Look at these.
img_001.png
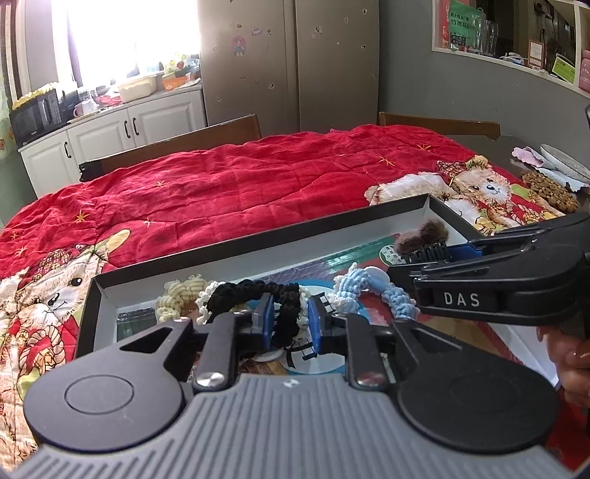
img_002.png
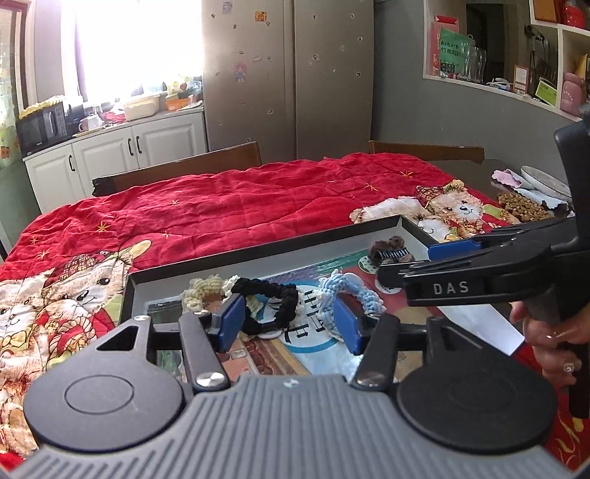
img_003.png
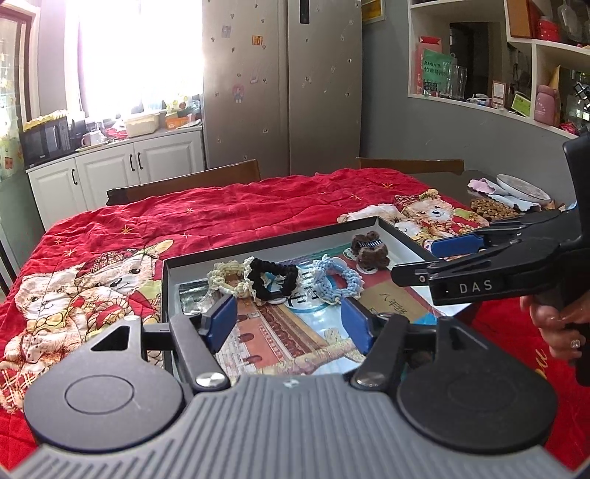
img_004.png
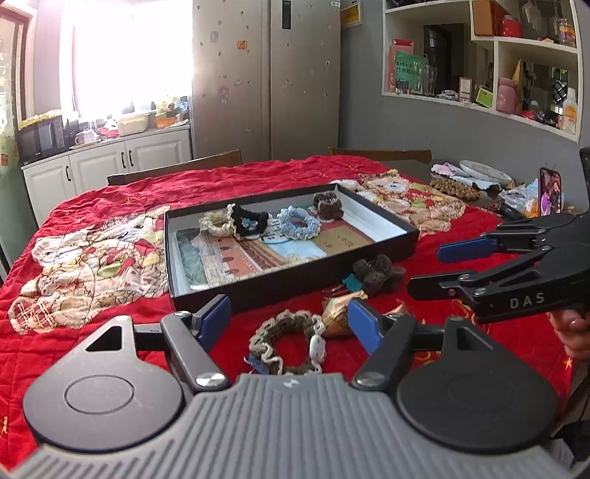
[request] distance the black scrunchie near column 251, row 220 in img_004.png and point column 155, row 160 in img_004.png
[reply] It comes to 1.577 meters.
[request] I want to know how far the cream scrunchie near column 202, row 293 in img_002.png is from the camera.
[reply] 0.235 meters, roughly.
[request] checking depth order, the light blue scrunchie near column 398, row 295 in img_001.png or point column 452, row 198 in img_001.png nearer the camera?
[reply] The light blue scrunchie near column 398, row 295 in img_001.png.
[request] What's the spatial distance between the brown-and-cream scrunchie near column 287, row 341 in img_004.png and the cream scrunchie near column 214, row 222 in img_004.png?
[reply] Looks like 0.240 meters.
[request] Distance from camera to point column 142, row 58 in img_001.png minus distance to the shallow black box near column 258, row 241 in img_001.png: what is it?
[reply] Point column 142, row 58 in img_001.png is 1.208 meters farther back.
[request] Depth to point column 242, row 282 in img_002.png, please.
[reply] It's roughly 0.215 meters from the lens.
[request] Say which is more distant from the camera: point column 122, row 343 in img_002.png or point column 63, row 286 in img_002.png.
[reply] Looks like point column 63, row 286 in img_002.png.
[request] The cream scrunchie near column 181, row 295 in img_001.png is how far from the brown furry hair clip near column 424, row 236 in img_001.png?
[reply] About 0.182 meters, straight-line.
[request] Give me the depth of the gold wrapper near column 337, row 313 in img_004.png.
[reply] The camera is 0.233 meters from the gold wrapper near column 337, row 313 in img_004.png.
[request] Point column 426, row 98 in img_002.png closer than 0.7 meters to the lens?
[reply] No.
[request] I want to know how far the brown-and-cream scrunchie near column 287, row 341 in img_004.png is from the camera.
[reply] I'd say 0.241 meters.
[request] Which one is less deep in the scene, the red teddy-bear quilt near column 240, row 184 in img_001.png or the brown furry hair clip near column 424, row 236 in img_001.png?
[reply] It's the brown furry hair clip.
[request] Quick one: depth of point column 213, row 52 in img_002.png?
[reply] Its depth is about 1.022 meters.
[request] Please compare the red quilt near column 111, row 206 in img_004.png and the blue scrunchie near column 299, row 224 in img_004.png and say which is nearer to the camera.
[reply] The blue scrunchie is nearer the lens.
